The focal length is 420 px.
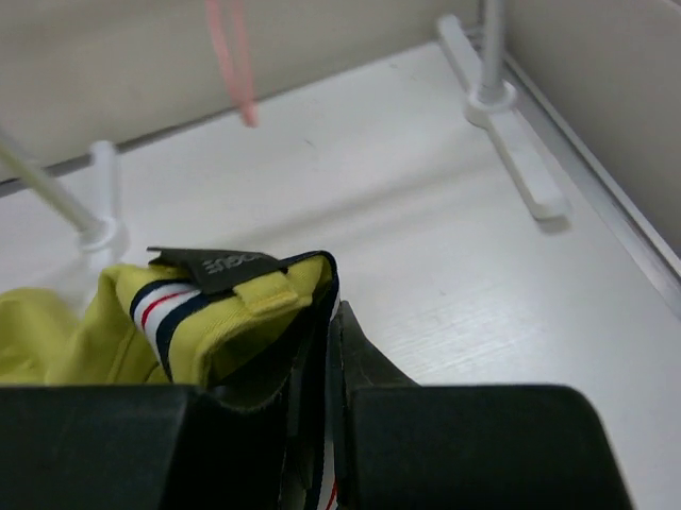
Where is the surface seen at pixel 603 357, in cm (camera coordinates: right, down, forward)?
(22.1, 8.4, 35.2)

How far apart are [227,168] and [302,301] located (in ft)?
1.652

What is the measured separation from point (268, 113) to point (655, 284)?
1.701ft

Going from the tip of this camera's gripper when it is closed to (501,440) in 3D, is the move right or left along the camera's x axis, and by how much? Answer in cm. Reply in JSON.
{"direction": "right", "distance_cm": 1.7}

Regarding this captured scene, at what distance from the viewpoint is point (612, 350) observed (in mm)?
353

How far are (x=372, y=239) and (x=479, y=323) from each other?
0.470 ft

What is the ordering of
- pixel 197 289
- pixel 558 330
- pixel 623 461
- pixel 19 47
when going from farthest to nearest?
pixel 19 47 → pixel 558 330 → pixel 623 461 → pixel 197 289

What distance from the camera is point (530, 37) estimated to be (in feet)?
1.817

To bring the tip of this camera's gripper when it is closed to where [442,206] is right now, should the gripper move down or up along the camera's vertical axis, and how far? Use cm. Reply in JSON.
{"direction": "up", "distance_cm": 7.6}

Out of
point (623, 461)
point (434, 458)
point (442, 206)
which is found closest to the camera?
point (434, 458)

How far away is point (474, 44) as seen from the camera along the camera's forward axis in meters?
0.608

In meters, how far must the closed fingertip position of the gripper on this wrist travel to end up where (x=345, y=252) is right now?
0.312

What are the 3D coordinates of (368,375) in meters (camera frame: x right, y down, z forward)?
(0.005, 0.023, 0.082)

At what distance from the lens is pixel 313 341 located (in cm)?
10.6

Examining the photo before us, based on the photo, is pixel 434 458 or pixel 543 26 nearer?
pixel 434 458

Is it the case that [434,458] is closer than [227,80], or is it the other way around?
[434,458]

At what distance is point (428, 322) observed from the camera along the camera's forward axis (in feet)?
1.311

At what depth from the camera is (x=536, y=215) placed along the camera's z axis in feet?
1.394

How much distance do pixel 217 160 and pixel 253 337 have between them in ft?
1.704

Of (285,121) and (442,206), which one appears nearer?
(442,206)

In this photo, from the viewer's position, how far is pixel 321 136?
565 millimetres

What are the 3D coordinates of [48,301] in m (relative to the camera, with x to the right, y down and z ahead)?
(-0.339, 0.050, 0.479)

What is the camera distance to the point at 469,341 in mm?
383

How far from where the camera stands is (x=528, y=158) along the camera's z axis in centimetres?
44.8

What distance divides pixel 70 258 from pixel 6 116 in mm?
244

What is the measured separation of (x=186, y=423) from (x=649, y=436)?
0.397 metres

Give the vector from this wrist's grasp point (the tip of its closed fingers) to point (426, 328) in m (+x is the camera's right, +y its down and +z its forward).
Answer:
(0.084, 0.048, 0.248)
